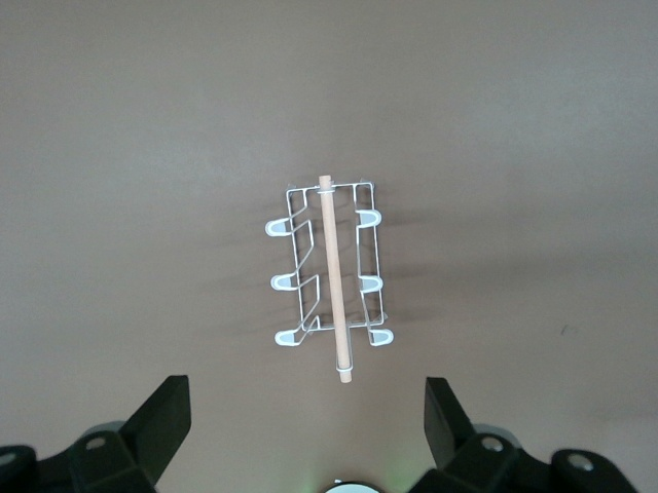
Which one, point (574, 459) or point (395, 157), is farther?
point (395, 157)

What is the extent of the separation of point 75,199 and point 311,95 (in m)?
0.411

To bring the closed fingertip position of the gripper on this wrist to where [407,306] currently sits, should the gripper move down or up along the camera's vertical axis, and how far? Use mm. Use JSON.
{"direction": "down", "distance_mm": 29}

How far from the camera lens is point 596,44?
0.579 meters

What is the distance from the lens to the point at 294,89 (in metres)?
0.599

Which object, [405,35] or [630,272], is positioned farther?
[630,272]

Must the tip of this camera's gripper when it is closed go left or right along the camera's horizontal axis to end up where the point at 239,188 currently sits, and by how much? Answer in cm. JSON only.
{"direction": "left", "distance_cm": 13.6}

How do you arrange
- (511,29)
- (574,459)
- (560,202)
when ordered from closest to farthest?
1. (574,459)
2. (511,29)
3. (560,202)

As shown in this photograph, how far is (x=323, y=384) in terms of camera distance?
2.220 ft

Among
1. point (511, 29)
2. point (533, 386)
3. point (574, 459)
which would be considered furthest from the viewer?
point (533, 386)

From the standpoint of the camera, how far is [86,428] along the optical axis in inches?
27.62

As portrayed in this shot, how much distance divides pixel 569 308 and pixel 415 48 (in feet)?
1.562

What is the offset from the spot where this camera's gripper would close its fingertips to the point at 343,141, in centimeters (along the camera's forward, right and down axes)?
(44.5, 2.8, -23.0)

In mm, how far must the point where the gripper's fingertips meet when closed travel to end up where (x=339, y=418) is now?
570

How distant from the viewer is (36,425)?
2.305 feet

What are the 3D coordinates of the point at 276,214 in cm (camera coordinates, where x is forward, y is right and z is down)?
(63.1, -8.9, -5.8)

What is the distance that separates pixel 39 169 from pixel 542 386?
89.6 centimetres

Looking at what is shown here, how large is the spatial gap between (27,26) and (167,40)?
209mm

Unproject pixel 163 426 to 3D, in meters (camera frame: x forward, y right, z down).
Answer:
(0.128, -0.055, 0.057)

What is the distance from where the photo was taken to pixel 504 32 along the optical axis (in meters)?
0.579

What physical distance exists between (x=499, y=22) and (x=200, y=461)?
0.868 meters

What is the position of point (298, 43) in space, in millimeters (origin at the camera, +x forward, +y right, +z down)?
(589, -50, -308)

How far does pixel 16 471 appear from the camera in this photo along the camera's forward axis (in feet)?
0.304

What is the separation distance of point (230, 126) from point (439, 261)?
0.388 metres

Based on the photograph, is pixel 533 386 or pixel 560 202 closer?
pixel 560 202

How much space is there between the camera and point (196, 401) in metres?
0.688

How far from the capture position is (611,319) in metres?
0.646
